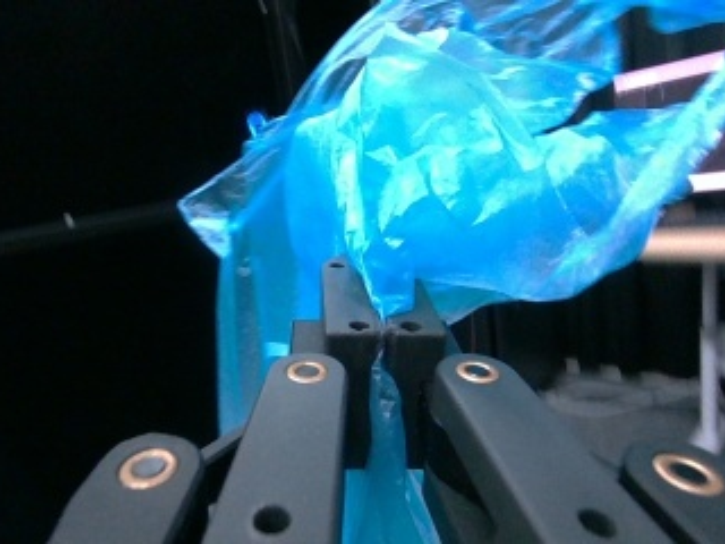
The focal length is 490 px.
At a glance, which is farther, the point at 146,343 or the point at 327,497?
the point at 146,343

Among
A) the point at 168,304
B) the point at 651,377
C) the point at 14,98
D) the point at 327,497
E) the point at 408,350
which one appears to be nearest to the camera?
the point at 327,497

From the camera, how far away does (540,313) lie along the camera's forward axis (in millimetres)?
2030

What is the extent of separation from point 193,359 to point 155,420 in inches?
7.88

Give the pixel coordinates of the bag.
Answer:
(467, 171)

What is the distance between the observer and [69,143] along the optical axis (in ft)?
3.708

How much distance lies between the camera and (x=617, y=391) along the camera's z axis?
2080 mm

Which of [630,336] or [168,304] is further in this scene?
[630,336]

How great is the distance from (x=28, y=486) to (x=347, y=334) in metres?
1.387

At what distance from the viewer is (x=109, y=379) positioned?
123.3 cm

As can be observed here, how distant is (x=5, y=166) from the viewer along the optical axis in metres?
1.032

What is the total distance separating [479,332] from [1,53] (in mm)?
1559

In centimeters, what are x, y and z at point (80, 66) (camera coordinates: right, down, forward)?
(-69.2, -50.4, 113.9)

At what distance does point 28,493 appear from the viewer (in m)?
1.099

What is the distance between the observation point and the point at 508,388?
7.1 centimetres

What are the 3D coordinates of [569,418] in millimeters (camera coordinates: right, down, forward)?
(774, 552, 1935)

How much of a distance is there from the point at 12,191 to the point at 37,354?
0.385m

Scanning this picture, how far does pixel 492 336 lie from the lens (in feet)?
5.637
